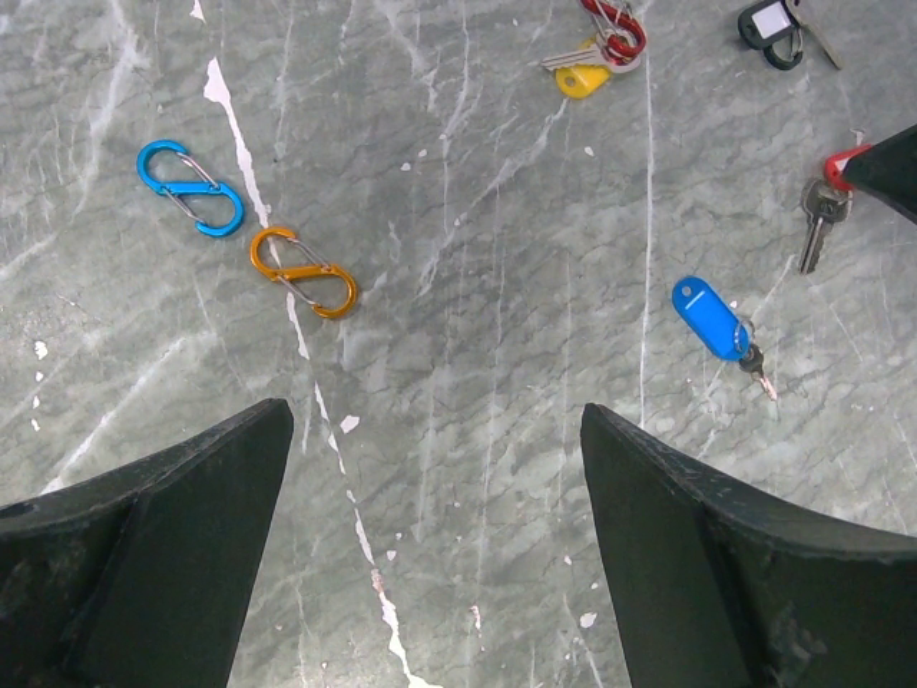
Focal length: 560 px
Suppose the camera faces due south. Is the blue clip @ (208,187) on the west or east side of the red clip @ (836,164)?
East.
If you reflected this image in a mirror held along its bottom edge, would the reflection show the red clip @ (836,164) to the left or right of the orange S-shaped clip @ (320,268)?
Right.
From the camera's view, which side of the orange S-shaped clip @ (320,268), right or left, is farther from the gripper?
Left.
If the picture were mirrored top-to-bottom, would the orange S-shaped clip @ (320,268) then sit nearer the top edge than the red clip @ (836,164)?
Yes.
